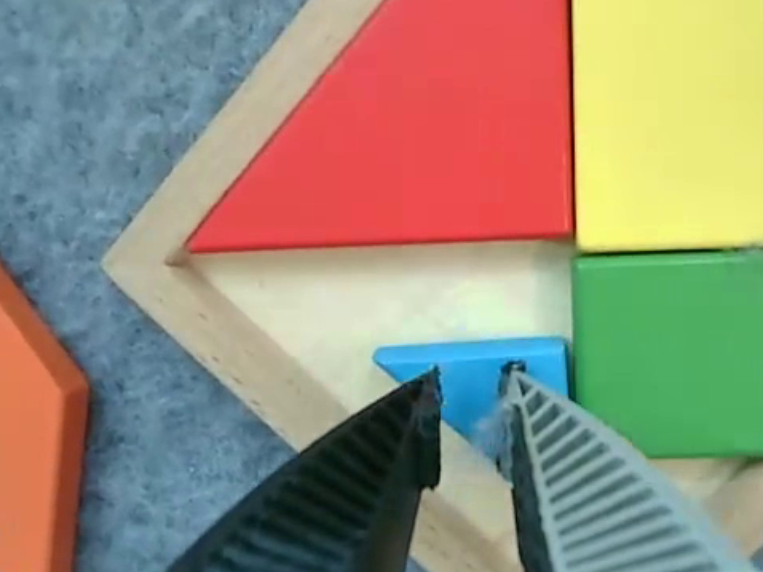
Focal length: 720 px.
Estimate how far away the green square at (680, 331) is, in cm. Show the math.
Real size ≈ 3.5 cm
Edge pixels: (680, 254), (680, 456)
Size in pixels = 456 - 254 = 202 px
Depth = focal length × real size / size in pixels = 720 × 3.5 / 202 = 12.5 cm
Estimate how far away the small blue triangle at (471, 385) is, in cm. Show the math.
Real size ≈ 1.6 cm
Edge pixels: (469, 342), (475, 430)
Size in pixels = √((475 - 469)² + (430 - 342)²) = 88 px
Depth = focal length × real size / size in pixels = 720 × 1.6 / 88 = 13.1 cm
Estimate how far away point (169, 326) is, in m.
0.131
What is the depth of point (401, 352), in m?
0.130
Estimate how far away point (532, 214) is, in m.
0.119
